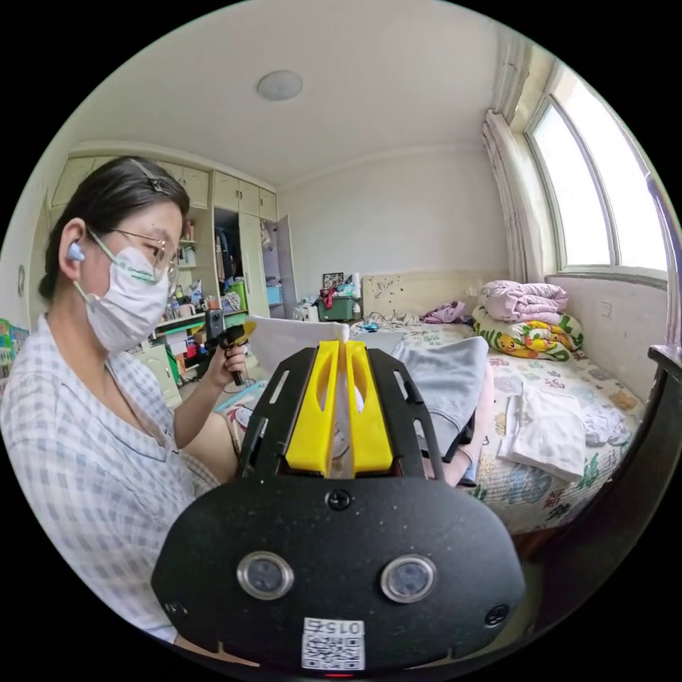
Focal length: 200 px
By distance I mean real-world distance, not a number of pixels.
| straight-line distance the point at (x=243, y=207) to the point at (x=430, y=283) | 4.09 m |
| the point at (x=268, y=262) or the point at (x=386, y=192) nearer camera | the point at (x=386, y=192) |
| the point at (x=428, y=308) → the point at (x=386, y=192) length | 2.49 m |
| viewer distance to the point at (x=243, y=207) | 3.35 m |
